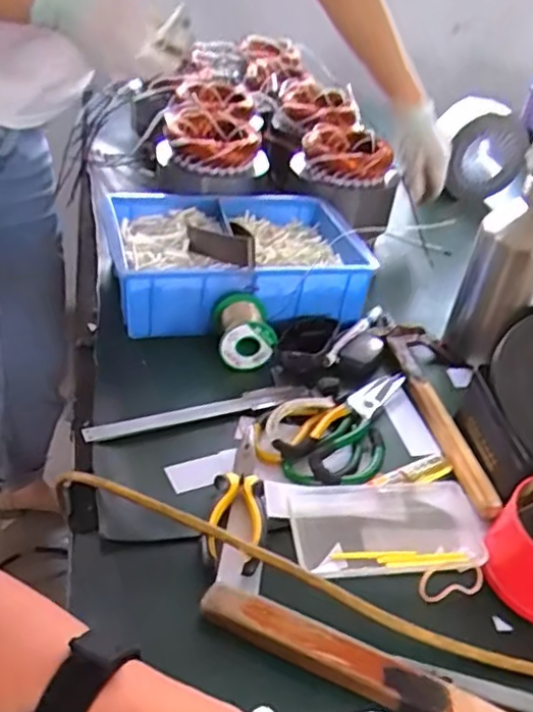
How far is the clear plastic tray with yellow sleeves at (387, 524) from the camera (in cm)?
53.4
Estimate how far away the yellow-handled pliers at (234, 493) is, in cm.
53.6
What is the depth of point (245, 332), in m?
0.668
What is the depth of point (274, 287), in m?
0.740
